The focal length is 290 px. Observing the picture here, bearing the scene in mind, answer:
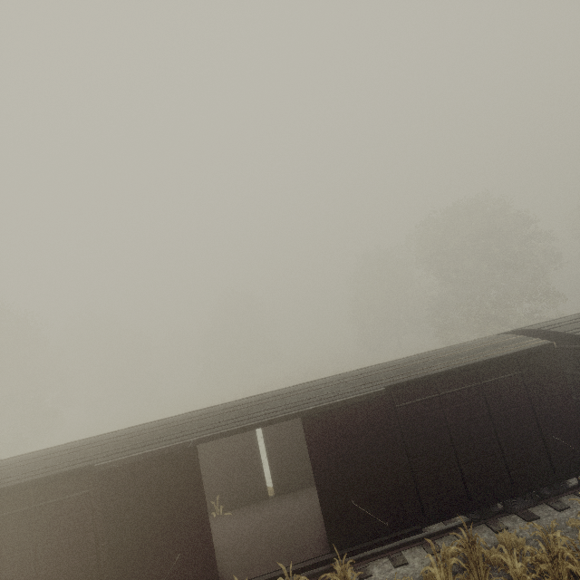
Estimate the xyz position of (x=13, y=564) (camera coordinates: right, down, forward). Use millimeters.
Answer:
(-6370, 6307, 6672)

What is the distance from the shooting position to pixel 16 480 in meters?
7.07

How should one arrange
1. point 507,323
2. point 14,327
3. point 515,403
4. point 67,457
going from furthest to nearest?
point 14,327 > point 507,323 > point 515,403 > point 67,457

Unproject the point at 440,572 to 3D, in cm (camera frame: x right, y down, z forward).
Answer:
(352, 659, 677)

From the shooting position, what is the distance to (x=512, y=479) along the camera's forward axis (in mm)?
7941

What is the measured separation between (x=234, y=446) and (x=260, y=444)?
13639mm

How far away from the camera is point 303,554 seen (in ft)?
24.5

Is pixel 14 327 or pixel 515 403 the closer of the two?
pixel 515 403

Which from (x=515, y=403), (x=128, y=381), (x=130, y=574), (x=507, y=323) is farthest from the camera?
(x=128, y=381)

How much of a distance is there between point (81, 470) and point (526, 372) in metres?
12.3

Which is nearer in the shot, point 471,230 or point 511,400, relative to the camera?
point 511,400

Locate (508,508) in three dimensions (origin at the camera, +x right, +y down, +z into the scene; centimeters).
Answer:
(635, 635, 841)

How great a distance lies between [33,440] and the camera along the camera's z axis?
30094 millimetres

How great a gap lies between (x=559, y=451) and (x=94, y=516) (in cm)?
1242

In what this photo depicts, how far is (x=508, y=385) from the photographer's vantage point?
841 centimetres

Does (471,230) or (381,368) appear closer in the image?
(381,368)

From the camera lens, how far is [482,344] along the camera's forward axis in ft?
31.9

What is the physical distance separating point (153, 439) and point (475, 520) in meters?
9.55
